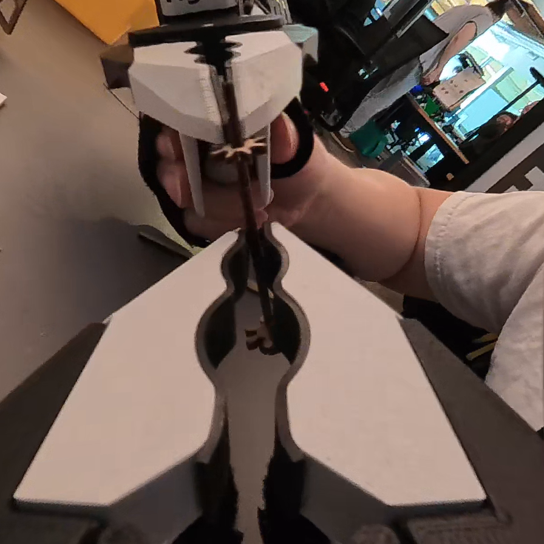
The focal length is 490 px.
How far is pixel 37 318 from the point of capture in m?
0.18

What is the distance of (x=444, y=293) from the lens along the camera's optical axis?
420mm

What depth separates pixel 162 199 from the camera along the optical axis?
24.0cm

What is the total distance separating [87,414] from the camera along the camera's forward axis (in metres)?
0.08

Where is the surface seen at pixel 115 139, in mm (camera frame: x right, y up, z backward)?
(-97, 82, -302)

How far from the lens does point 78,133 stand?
10.79 inches

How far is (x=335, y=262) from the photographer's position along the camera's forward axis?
41.7 centimetres

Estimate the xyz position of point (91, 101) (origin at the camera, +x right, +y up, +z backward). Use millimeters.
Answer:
(-114, 108, -308)

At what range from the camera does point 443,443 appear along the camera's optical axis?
2.85 inches

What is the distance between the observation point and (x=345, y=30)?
1.99m

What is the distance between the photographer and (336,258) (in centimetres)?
41.2
